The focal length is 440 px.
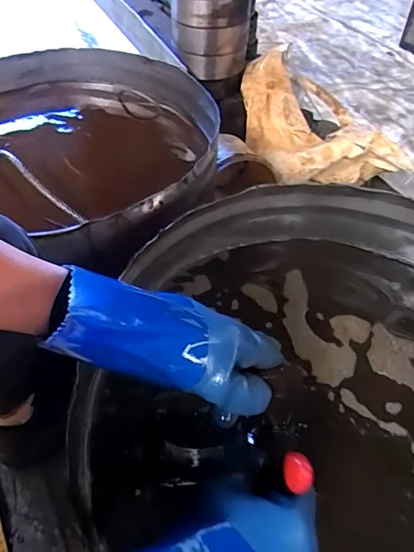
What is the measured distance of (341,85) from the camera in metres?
1.308

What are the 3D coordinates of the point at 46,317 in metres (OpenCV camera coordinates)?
(-0.115, 0.029, 0.308)

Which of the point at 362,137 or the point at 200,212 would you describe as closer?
the point at 200,212

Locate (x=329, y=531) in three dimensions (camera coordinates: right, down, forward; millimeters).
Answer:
(110, 230, 410)

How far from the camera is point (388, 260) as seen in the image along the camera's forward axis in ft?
2.019

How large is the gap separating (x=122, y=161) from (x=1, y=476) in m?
0.636

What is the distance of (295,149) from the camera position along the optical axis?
0.985 metres

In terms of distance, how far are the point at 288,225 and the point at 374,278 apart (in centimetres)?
14.5

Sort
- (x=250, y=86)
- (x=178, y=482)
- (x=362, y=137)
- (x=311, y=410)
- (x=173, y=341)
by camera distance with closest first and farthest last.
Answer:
(x=173, y=341)
(x=178, y=482)
(x=311, y=410)
(x=362, y=137)
(x=250, y=86)

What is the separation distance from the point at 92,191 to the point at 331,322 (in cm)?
67.2

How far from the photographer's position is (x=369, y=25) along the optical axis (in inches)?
57.71

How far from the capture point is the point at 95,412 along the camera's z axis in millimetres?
475

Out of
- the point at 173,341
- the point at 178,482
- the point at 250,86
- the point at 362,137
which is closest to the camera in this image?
the point at 173,341

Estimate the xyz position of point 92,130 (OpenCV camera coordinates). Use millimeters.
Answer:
(-246, -314, 918)

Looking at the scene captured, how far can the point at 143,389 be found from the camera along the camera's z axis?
49.4 cm

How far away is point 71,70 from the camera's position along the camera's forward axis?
2.709ft

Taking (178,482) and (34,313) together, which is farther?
(178,482)

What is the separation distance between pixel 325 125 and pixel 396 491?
35.16 inches

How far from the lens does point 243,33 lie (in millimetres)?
954

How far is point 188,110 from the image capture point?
750 millimetres

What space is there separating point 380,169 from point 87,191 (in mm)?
644

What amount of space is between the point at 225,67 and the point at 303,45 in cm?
56.3

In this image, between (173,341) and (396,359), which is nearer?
(173,341)
